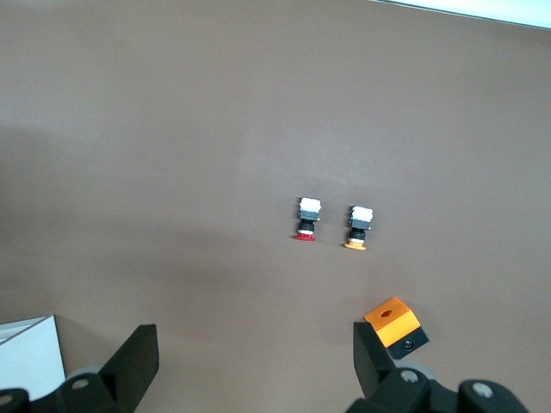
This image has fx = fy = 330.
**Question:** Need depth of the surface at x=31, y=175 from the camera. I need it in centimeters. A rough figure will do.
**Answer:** 61 centimeters.

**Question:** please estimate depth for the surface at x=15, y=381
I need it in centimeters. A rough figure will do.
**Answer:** 51 centimeters.

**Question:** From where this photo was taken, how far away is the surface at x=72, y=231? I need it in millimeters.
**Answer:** 615 millimeters.

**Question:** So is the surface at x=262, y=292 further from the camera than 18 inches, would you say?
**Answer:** Yep.

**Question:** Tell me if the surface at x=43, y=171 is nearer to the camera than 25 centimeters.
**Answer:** Nope.

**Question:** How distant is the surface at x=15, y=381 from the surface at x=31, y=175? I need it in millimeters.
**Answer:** 345 millimeters.

